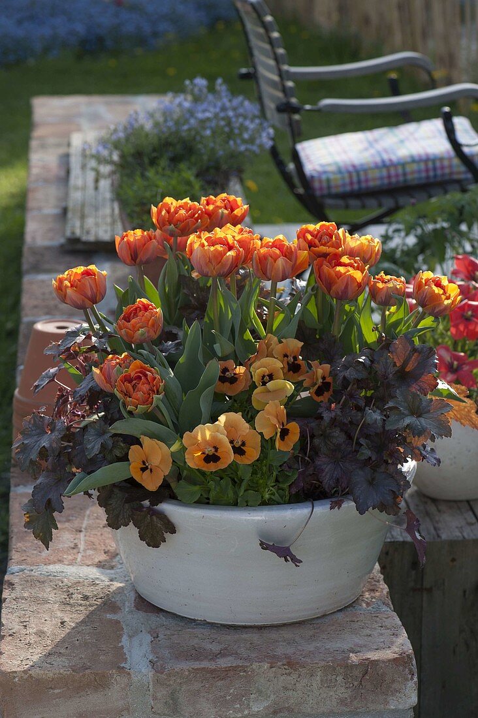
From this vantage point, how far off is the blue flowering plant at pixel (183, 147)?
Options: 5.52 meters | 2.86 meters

2.86 meters

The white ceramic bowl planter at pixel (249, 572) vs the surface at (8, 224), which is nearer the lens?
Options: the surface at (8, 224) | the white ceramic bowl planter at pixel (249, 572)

the white ceramic bowl planter at pixel (249, 572)

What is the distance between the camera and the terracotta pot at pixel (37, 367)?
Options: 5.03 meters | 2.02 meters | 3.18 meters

2.02 meters

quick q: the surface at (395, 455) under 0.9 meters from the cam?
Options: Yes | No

No

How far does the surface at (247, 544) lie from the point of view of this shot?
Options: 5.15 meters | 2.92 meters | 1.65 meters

1.65 meters

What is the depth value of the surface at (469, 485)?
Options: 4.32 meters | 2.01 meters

2.01 meters

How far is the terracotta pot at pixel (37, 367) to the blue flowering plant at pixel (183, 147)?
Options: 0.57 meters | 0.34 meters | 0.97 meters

0.97 meters

